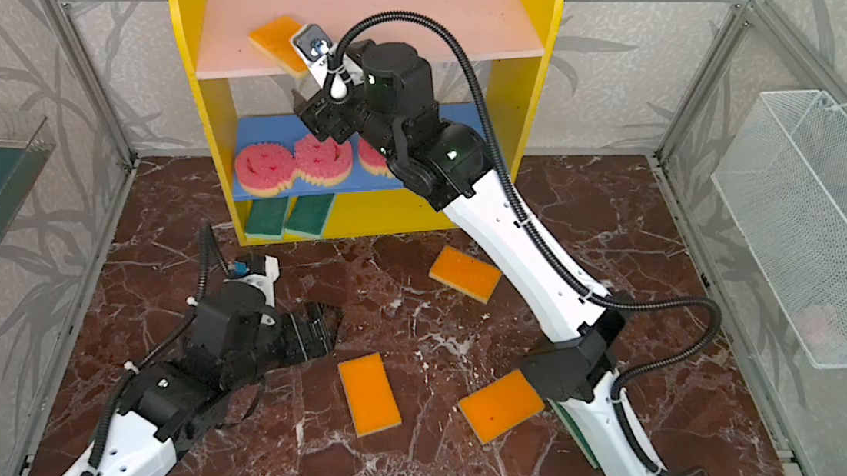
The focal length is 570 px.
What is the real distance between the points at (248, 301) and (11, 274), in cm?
54.2
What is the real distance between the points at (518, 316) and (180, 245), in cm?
64.5
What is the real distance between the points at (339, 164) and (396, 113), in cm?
39.9
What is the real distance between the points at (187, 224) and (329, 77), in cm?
61.8
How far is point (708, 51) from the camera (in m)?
1.086
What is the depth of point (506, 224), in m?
0.559
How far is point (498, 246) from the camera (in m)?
0.571
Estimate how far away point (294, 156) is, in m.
0.983
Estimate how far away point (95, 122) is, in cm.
115.7
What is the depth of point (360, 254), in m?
1.074
